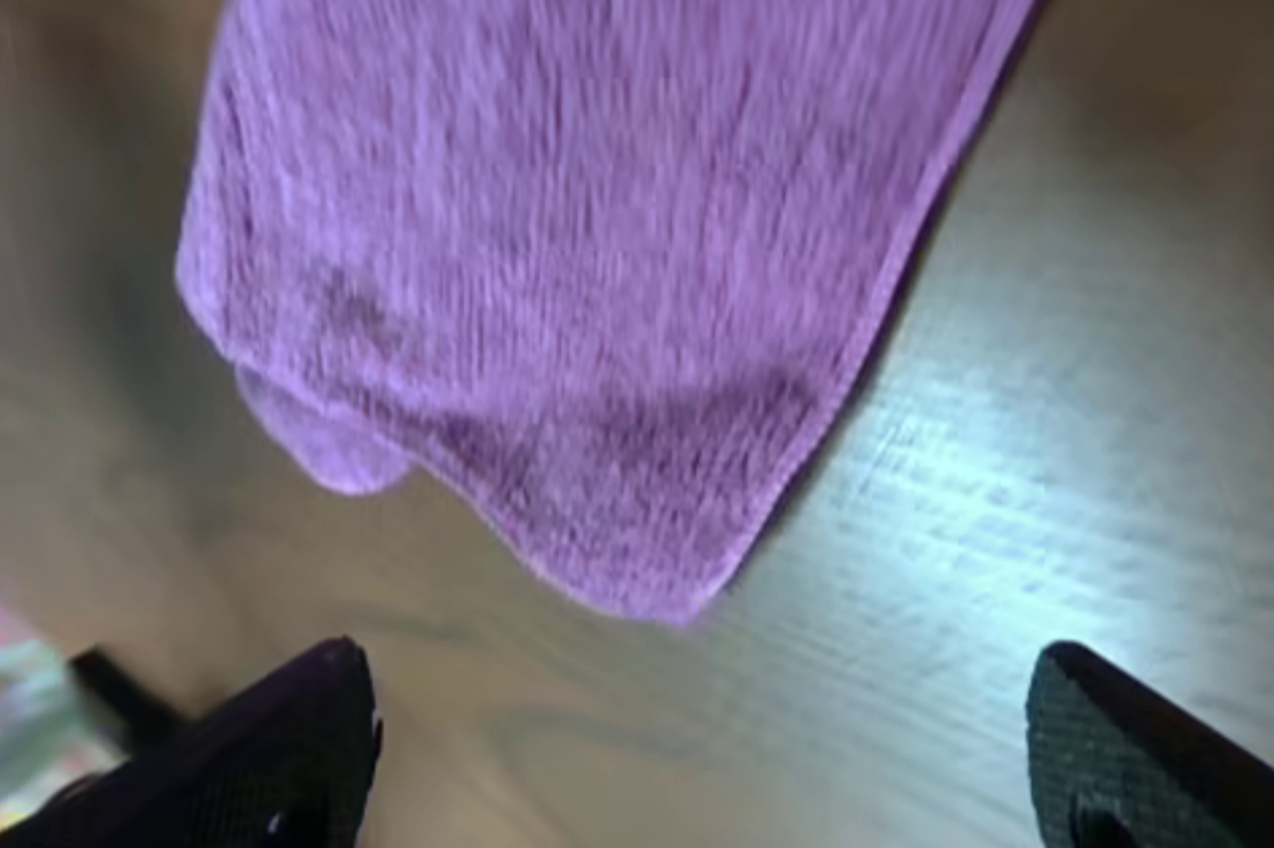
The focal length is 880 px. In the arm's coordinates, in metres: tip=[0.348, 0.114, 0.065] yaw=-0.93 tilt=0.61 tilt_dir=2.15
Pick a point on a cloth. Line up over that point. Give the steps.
Cloth: at (587, 122)
Where the gripper would land: (945, 450)
Offset right in the picture: about -0.073 m
Offset up in the picture: about 0.051 m
Picture right, in the arm's axes = (cos(yaw), sin(yaw)) = (cos(-0.93), sin(-0.93)) = (0.598, -0.802)
Picture up, in the arm's axes = (-sin(yaw), cos(yaw)) = (0.802, 0.598)
Move = offset right * picture right + offset up * picture up = -0.073 * (0.598, -0.802) + 0.051 * (0.802, 0.598) = (-0.003, 0.089) m
New position = tip + move = (0.348, 0.114) + (-0.003, 0.089) = (0.345, 0.203) m
Distance to move = sqrt((-0.003)^2 + 0.089^2) = 0.089 m
Already lined up (within 0.02 m)? 0.089 >= 0.02, so no
